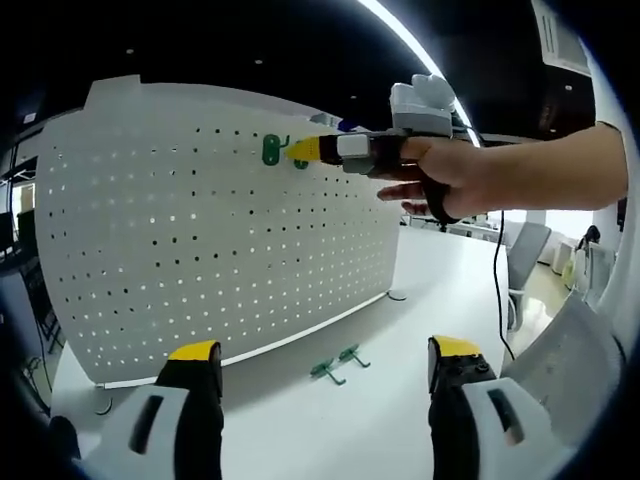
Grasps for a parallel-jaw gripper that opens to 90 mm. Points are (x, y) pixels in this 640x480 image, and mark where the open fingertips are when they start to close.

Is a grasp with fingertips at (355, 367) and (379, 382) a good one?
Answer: No

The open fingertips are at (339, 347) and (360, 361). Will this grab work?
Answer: Yes

